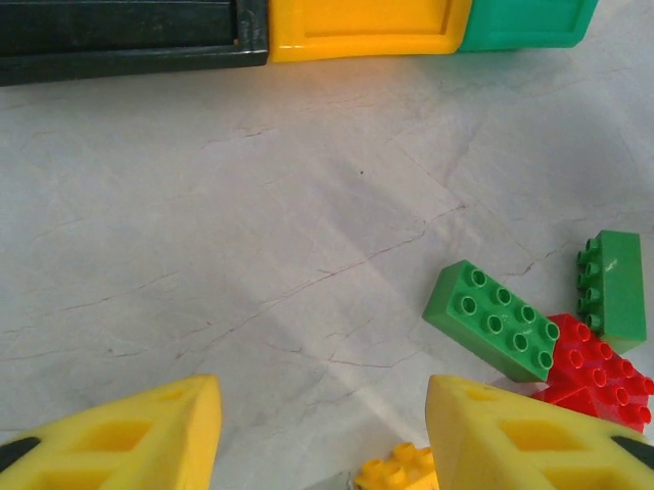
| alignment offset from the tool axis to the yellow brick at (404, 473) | Right 1.2 in, then down 2.8 in. |
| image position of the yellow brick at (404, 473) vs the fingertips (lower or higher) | Lower. |
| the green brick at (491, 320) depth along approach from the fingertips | 3.5 in. |
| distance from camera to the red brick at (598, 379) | 7.8 in. |
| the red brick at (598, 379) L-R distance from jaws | Right 5.5 in. |
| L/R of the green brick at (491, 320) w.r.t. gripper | Right. |
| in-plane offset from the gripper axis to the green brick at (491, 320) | Right 3.2 in, then down 1.7 in. |
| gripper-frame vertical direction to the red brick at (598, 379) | Down. |
